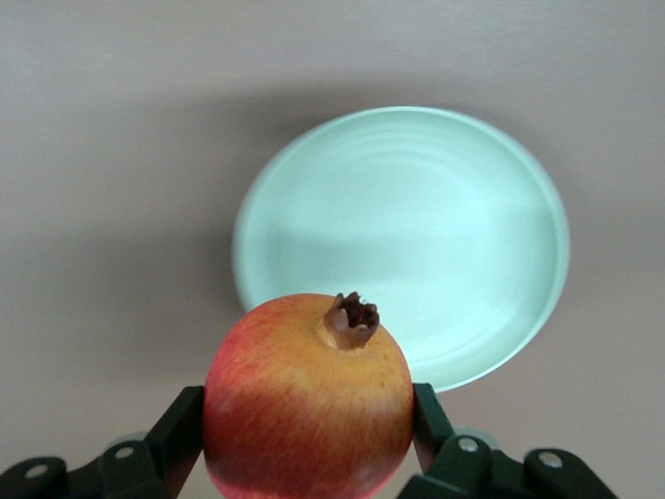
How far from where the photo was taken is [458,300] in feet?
1.03

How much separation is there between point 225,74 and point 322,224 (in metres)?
0.12

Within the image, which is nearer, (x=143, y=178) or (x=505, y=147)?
(x=505, y=147)

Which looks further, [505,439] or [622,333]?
[505,439]

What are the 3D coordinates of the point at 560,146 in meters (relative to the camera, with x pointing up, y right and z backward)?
(0.069, 0.148, -0.262)

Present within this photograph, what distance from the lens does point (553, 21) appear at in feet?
0.77

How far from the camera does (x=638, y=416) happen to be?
1.144 ft

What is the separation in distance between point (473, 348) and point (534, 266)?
82mm

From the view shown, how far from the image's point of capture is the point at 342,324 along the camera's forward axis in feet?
0.45

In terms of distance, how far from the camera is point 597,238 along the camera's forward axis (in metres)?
0.29

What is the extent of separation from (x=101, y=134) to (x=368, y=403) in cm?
27.6

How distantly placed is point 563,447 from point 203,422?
0.37 metres

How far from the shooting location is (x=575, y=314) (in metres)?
0.31

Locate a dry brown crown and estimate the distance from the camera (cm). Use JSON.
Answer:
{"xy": [351, 321], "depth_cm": 13.8}

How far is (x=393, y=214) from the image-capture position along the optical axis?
0.954ft

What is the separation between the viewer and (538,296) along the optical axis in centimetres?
29.1

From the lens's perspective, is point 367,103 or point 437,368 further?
point 437,368

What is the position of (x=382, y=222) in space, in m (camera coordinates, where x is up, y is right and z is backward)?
(0.021, 0.035, -0.294)
